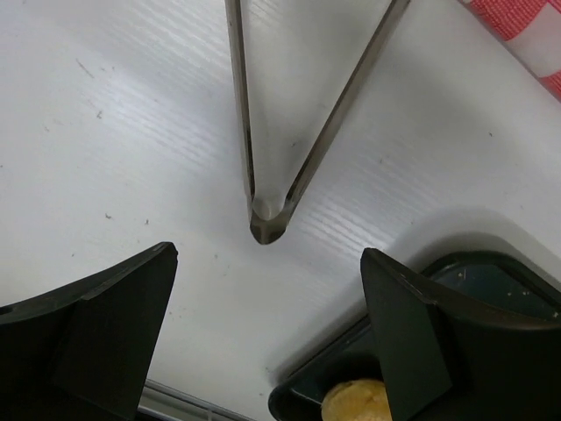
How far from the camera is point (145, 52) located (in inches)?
6.64

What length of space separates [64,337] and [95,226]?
17.0 cm

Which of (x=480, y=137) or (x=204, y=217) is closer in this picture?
(x=480, y=137)

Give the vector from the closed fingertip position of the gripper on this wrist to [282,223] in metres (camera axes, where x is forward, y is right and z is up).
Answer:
(0.068, 0.007, 0.011)

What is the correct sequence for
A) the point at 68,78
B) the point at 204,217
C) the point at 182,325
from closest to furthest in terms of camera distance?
the point at 68,78 → the point at 204,217 → the point at 182,325

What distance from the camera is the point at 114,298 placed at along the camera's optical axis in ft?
0.325

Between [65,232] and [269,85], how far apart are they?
0.172 metres

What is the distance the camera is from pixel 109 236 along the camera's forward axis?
23.3 centimetres

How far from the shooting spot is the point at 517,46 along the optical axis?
0.151 metres

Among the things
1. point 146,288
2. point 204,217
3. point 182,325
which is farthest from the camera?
point 182,325

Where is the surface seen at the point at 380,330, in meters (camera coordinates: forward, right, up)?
(0.121, 0.035, -0.041)

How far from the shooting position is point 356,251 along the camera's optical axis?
22.7cm

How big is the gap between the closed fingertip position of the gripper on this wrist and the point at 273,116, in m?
0.076

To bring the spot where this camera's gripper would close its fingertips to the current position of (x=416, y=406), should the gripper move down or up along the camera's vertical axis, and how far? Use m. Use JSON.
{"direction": "down", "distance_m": 0.033}

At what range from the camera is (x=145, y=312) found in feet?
0.394

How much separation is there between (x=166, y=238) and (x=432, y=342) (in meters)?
0.190

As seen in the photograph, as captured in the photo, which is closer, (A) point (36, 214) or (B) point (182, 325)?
(A) point (36, 214)

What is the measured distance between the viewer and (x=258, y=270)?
0.241 m

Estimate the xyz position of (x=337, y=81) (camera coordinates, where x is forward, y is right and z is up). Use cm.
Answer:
(17.1, 2.9, 6.6)

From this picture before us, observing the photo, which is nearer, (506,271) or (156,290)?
(156,290)

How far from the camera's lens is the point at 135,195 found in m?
0.214

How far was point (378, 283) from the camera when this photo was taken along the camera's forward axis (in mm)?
124

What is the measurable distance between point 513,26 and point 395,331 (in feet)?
0.452

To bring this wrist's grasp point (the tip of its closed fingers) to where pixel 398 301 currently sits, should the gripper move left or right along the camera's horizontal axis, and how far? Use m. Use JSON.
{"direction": "right", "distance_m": 0.041}

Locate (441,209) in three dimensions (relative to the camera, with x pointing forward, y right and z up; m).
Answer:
(0.206, 0.097, 0.003)

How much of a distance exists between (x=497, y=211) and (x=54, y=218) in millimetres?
282

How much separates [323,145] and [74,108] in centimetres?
13.7
